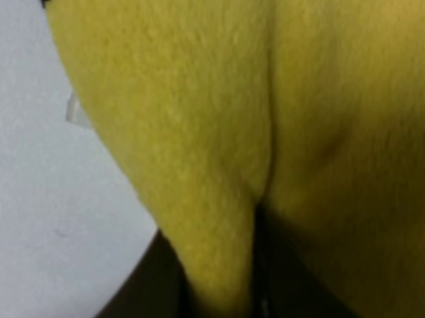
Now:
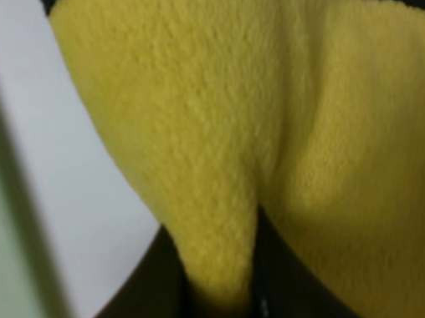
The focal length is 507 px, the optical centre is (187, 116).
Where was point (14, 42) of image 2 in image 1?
out of view
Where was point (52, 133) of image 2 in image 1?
out of view
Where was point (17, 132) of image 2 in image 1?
out of view
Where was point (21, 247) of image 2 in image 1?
out of view
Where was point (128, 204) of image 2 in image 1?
out of view
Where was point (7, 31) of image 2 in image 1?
out of view
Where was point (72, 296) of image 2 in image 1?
out of view
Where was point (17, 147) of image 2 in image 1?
out of view
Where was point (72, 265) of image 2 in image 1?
out of view
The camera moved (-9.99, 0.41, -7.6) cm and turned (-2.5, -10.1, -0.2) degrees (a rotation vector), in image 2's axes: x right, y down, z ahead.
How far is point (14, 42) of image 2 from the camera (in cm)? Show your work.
Same point in image 1: out of view, so can't triangulate
Depth by eye ~ 20.0 cm
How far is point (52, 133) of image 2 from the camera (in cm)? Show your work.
Same point in image 1: out of view, so can't triangulate
Depth by eye ~ 20.1 cm
